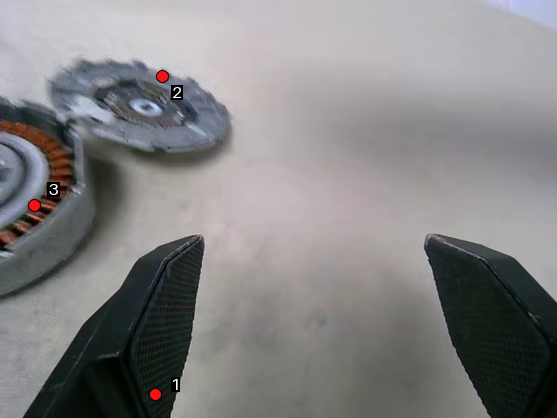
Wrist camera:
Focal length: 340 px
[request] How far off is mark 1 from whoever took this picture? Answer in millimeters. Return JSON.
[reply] {"estimate_mm": 64}
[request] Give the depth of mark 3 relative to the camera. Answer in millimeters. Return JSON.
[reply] {"estimate_mm": 130}
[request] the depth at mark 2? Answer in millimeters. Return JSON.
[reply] {"estimate_mm": 209}
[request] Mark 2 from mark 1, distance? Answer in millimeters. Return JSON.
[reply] {"estimate_mm": 192}
